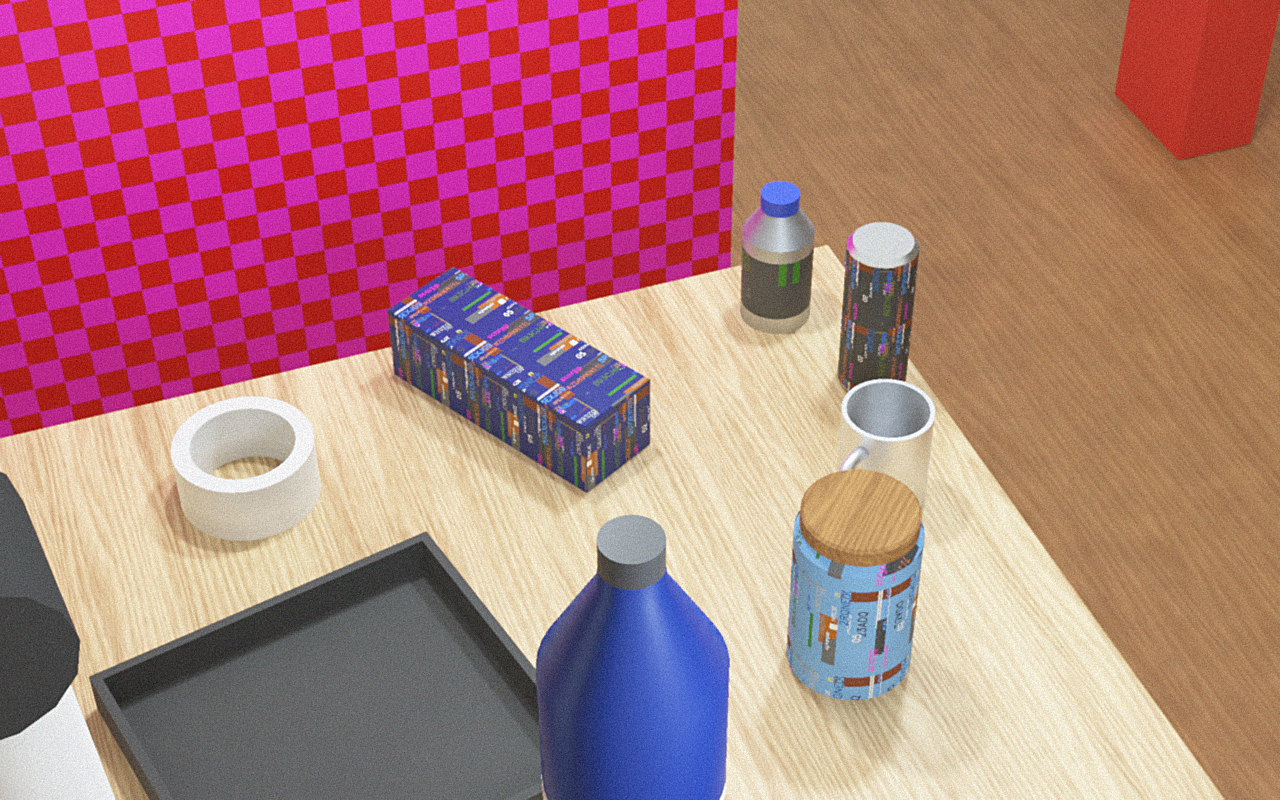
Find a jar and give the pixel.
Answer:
(854,584)

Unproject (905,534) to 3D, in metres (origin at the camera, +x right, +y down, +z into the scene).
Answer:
(0.165, 0.084, 1.340)

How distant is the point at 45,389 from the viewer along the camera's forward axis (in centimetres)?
189.4

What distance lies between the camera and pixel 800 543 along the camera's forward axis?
1360 mm

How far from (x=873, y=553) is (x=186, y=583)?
1.623 ft

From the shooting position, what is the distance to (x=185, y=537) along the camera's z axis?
154.0cm

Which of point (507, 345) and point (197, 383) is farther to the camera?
point (197, 383)

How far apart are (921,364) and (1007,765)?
129.7 cm

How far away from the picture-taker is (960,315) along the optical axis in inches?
106.85

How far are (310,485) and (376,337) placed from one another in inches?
17.95

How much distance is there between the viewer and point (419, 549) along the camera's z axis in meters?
1.50

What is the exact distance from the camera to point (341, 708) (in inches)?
55.75

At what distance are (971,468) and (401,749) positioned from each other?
1.570 feet

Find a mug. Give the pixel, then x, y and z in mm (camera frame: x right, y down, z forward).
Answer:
(892, 420), at (183, 15, 1560)

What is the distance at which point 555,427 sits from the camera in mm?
1554

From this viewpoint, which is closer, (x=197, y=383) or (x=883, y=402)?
(x=883, y=402)

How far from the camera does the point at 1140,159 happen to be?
2966 mm

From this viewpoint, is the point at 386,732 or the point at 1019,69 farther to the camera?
the point at 1019,69

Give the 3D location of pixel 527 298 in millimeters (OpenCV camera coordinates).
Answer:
(-106, -95, 2023)
